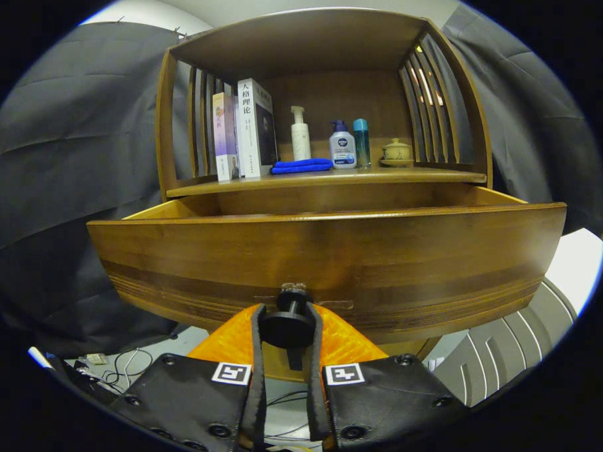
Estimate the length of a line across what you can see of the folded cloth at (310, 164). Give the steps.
True size ≈ 13.7 cm
Opposite edges: (271, 168), (333, 163)
Size in pixels = sqrt((333 - 271)^2 + (168 - 163)^2) = 62 px
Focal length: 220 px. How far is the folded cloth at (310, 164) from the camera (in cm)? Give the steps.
Distance = focal length * true size / size in pixels = 220 * 13.7 / 62 = 48.6 cm
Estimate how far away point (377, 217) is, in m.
0.136
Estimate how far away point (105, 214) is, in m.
0.628
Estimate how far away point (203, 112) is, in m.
0.434
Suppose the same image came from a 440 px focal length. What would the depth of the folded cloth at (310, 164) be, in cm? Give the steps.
Distance = focal length * true size / size in pixels = 440 * 13.7 / 62 = 97.2 cm
